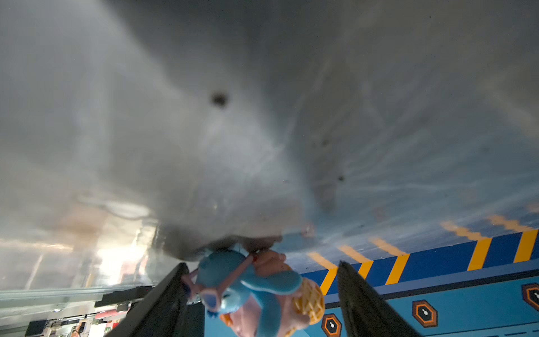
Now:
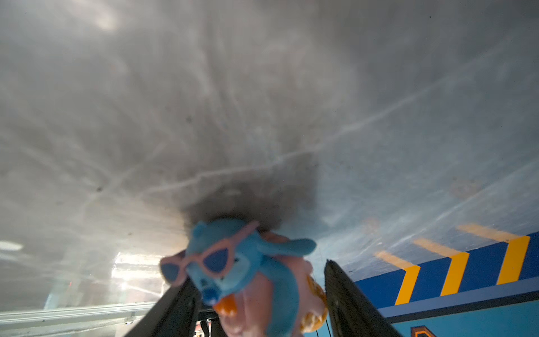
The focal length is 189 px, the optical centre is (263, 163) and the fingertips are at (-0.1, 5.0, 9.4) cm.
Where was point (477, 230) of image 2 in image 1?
[384, 246]
